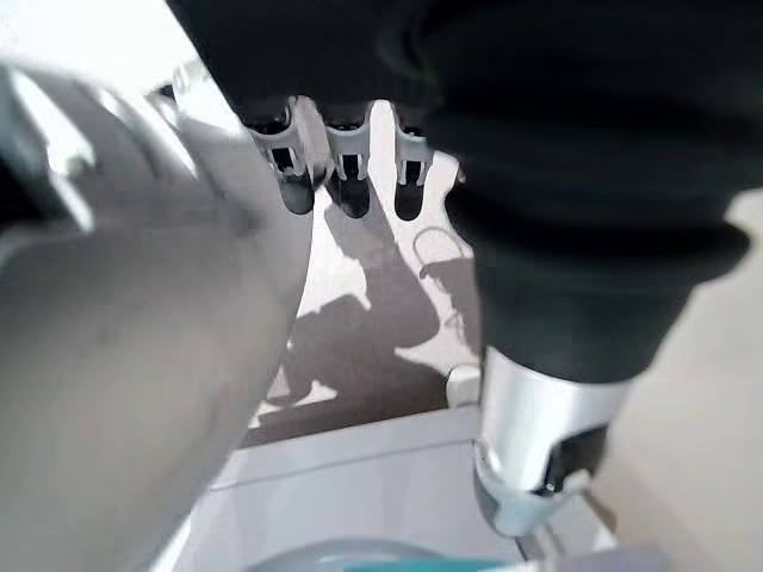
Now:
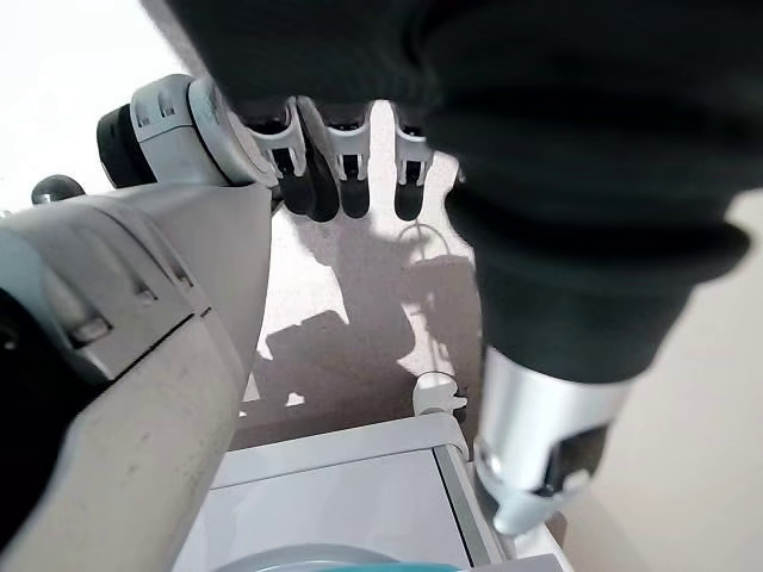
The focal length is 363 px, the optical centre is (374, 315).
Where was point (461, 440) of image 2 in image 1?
hidden
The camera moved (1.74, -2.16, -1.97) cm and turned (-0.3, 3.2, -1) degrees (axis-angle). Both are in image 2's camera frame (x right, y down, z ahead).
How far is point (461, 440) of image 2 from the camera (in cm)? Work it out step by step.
Match in image 1: hidden, so can't triangulate
Depth ≈ 64.0 cm
